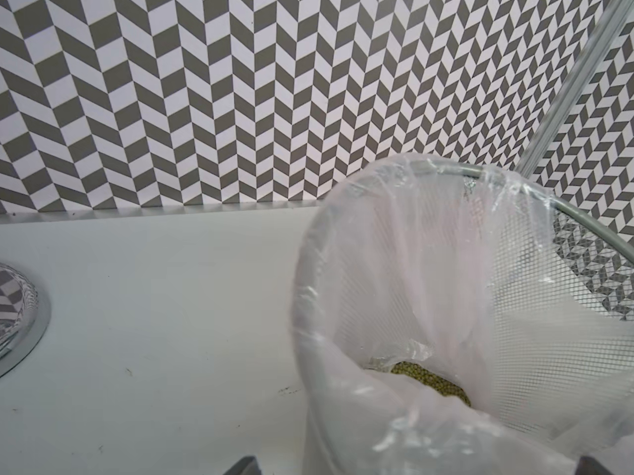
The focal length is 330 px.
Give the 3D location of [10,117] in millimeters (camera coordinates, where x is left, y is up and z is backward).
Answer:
(290, 106, -428)

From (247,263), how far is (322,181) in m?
0.182

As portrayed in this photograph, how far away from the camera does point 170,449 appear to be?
32.3 cm

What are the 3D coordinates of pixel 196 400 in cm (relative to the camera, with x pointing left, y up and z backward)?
(11.5, -15.4, -35.5)

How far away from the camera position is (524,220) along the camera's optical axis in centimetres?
24.5

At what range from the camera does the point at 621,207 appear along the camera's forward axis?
53.0 centimetres

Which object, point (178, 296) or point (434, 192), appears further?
point (178, 296)

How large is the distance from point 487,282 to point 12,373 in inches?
17.12

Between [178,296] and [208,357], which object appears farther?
[178,296]

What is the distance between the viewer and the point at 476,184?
0.242m

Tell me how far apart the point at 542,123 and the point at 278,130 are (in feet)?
1.774

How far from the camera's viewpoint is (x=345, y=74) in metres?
0.471

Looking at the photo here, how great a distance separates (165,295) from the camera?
0.438 m

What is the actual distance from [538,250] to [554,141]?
0.571m

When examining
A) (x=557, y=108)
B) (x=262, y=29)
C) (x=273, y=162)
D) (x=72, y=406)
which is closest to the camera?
(x=72, y=406)

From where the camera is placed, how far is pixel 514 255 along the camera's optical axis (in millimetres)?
255

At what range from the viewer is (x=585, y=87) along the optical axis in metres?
0.587

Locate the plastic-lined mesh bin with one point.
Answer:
(614, 243)
